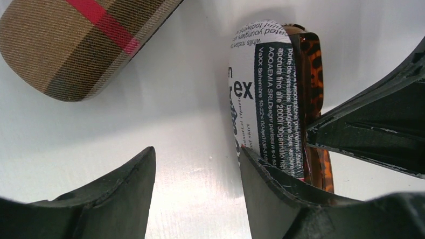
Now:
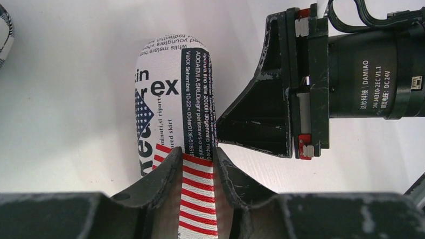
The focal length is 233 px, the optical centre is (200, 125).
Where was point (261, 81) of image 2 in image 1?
moved
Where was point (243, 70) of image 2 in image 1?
[388, 55]
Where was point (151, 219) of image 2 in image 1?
on the gripper
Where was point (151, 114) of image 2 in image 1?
moved
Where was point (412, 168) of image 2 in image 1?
out of view
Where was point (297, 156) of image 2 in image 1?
moved
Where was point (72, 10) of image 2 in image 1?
out of view
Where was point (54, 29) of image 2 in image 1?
out of view
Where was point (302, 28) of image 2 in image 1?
out of view
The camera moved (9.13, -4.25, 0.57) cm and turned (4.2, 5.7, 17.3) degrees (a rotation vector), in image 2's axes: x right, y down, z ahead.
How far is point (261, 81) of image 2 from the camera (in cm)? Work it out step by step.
Match in image 1: it moved, so can't triangulate
Estimated depth ≈ 16.6 cm
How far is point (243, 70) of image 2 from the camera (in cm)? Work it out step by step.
Match in image 1: (388, 55)
Lens distortion: small
Corrected for the turn = (388, 55) rotated by (-4.2, -5.7, -17.3) degrees = (325, 33)
Shift in x = 325 - 243 = 82 px
Pixels from centre = 325 - 200 = 125 px
Depth = (focal length * move right - pixels from centre * move ahead) / shift = (233 * 9.13 - 125 * 0.57) / 82 = (2127.29 - 71.25) / 82 = 2056.04 / 82 = 25.1 cm
